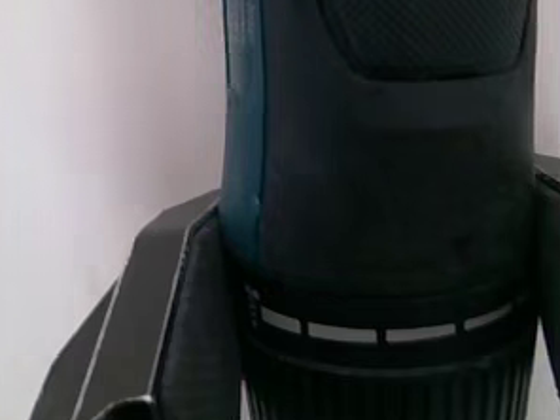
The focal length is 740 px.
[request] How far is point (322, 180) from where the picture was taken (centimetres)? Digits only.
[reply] 7.5
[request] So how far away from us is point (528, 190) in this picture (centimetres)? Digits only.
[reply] 8.0
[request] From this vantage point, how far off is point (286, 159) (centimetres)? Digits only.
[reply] 7.6
